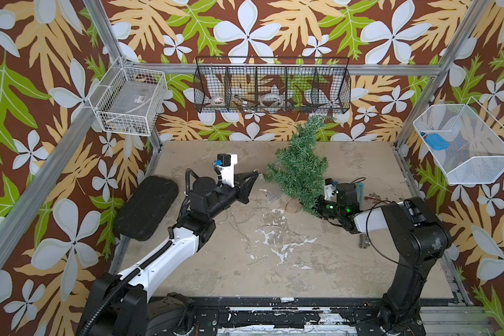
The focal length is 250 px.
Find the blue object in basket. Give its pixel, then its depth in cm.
(433, 139), 87.9 cm
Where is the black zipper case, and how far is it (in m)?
(146, 193), 0.978 m
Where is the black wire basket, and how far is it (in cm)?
(239, 85), 101.8 cm
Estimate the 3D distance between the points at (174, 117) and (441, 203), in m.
1.173
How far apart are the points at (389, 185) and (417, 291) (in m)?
0.554
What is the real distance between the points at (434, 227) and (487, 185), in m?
0.400
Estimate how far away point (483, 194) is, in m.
0.776
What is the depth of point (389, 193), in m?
1.061
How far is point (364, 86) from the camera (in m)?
1.034
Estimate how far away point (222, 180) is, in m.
0.691
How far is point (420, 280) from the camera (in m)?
0.576
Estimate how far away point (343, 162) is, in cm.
117.1
